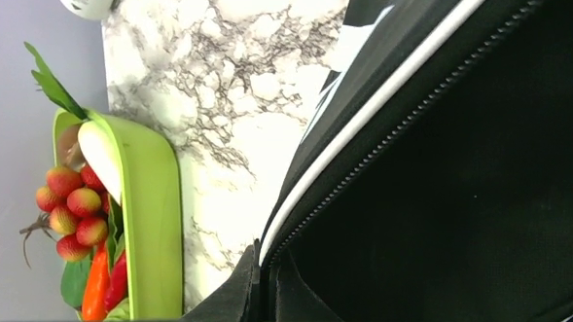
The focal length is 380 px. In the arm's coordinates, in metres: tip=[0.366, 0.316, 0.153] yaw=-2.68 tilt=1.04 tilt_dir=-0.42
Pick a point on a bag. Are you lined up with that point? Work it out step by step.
Bag: pixel (435, 205)
Spot straight below the gripper: (414, 217)
Error right in the picture ≈ 0.011 m
Error up in the picture ≈ 0.008 m
Picture right, in the arm's axes = (cos(yaw), sin(yaw)) = (cos(-2.68), sin(-2.68)) = (-0.895, -0.445)
Picture up, in the arm's axes = (-sin(yaw), cos(yaw)) = (0.445, -0.895)
Move = error right × picture right + error up × picture up = 0.011 × (-0.895, -0.445) + 0.008 × (0.445, -0.895) = (-0.006, -0.012) m
Target = tip + move = (0.366, 0.316) + (-0.006, -0.012) = (0.360, 0.304) m
Length of the move = √((-0.006)² + (-0.012)²) = 0.013 m
Lined up (within 0.02 m)? 0.013 < 0.02, so yes
